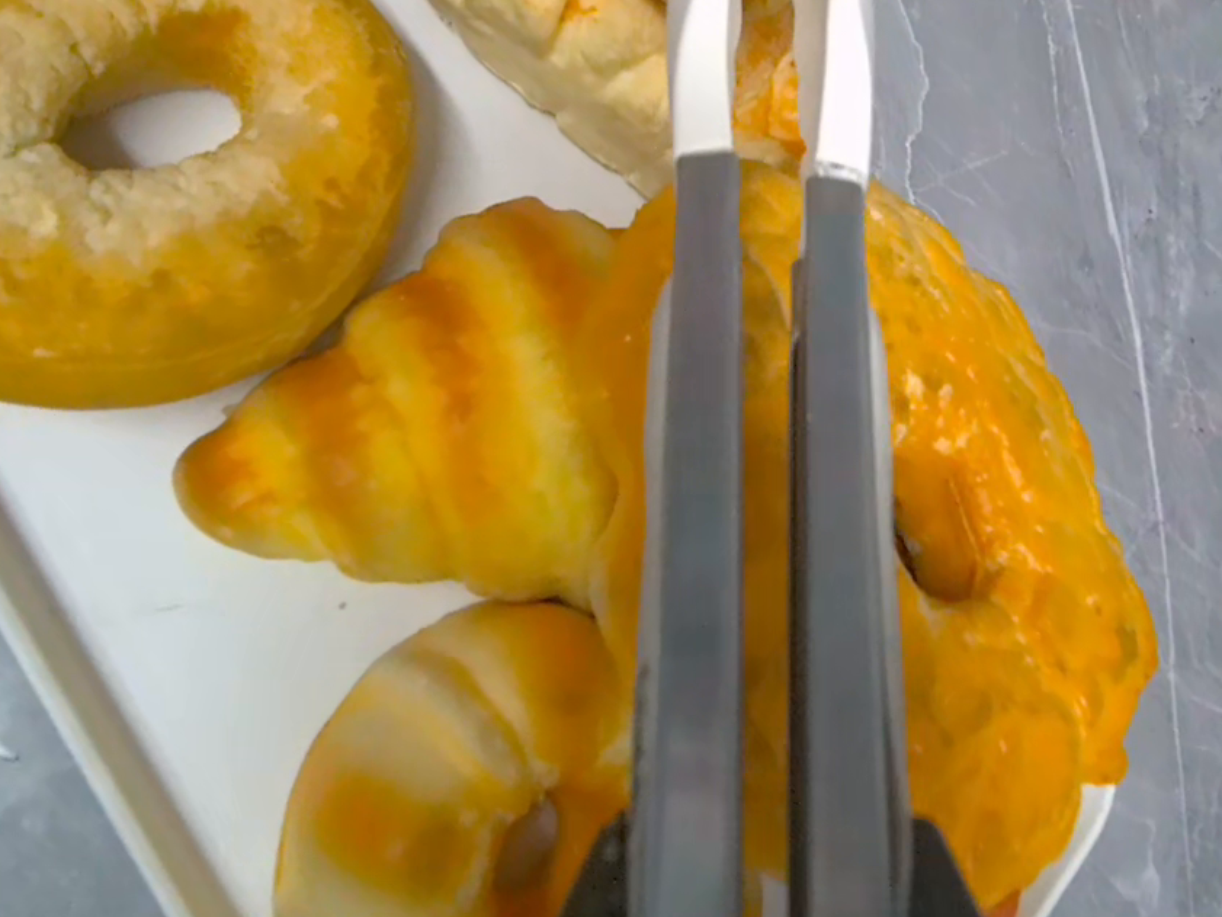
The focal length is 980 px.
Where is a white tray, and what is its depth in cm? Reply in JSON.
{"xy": [188, 648], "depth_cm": 18.3}
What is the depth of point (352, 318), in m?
0.188
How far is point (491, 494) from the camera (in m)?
0.181
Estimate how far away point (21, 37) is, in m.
0.162
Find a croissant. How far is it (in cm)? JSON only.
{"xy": [400, 461], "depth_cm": 17.7}
